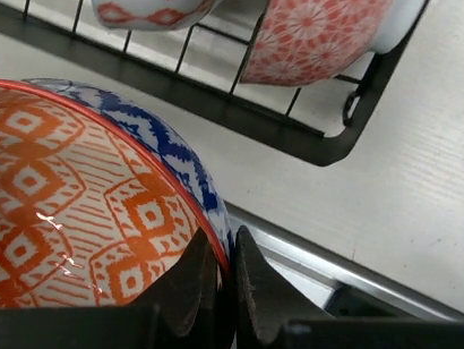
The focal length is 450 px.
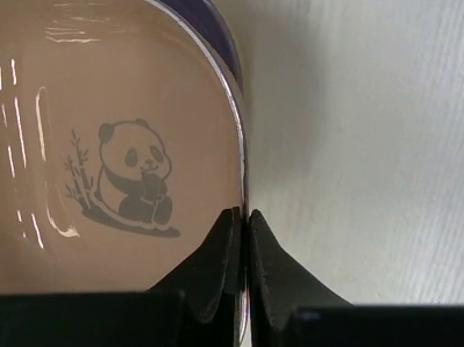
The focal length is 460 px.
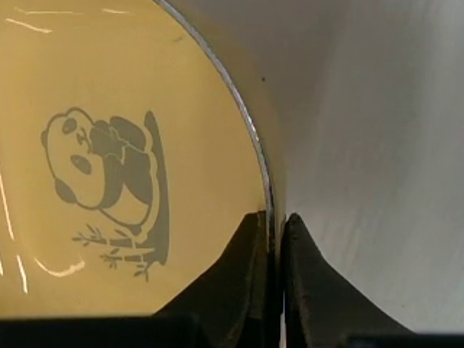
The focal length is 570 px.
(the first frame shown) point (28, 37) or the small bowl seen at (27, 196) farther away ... point (28, 37)
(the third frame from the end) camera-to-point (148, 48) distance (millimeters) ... 278
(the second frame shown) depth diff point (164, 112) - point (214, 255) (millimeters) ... 79
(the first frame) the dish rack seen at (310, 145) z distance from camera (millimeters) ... 265
